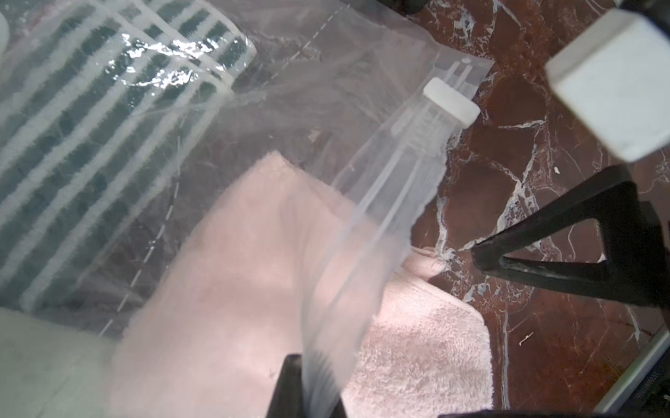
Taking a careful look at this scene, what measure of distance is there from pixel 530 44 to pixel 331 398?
0.38 m

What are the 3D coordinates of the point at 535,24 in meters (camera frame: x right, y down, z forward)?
(0.207, -0.181, 0.333)

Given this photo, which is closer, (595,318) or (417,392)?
(417,392)

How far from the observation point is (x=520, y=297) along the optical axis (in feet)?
0.94

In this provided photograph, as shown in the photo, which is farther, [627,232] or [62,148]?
[627,232]

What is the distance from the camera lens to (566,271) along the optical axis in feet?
0.60

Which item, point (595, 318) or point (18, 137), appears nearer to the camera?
point (18, 137)

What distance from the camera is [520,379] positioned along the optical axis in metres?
0.28

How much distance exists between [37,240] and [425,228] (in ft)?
0.81

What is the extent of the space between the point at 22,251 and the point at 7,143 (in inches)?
1.84

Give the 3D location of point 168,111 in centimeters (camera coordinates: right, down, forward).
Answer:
(-9.3, -5.1, 16.2)

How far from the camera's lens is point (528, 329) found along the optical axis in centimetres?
28.7

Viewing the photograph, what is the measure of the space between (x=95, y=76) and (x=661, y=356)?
0.52m

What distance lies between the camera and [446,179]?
275mm

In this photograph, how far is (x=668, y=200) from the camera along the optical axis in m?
0.37

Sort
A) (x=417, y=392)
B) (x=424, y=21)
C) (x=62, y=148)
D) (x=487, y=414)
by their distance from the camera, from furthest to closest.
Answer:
(x=424, y=21)
(x=417, y=392)
(x=62, y=148)
(x=487, y=414)

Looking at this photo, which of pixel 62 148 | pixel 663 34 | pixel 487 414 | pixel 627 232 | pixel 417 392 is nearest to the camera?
pixel 663 34

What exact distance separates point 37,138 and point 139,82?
0.173 feet

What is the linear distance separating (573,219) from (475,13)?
0.23 meters

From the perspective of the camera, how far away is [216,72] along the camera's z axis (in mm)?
179

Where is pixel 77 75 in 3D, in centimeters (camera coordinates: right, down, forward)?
(-13.0, -6.3, 14.2)

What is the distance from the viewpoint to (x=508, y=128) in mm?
304

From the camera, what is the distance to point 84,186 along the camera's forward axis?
141mm
